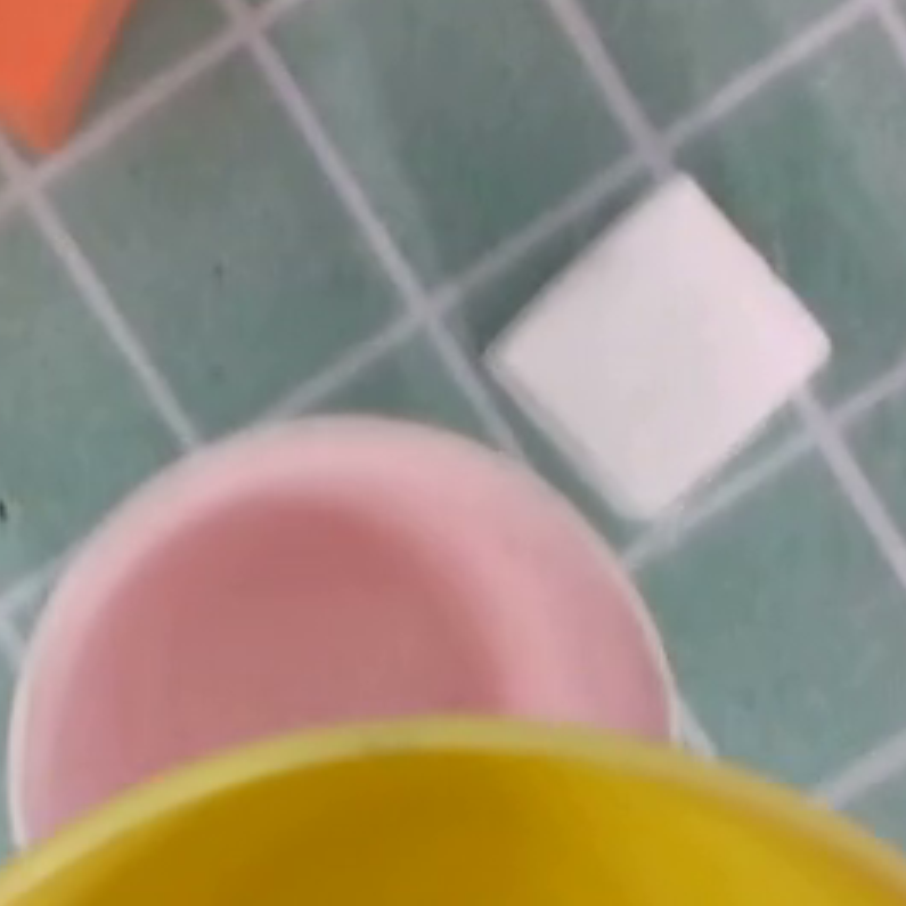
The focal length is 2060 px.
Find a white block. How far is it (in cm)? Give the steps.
Position in the image: (664, 350)
Edges: (561, 445), (762, 259)
Apparent size = √((762 − 561)² + (445 − 259)²) = 274 px
Actual size ≈ 4.0 cm
Distance from the camera = focal length × actual size / apparent size = 2060 × 4.0 / 274 = 30.1 cm
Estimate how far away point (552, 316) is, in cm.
30.6
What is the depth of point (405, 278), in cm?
33.3
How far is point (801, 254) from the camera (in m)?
0.335
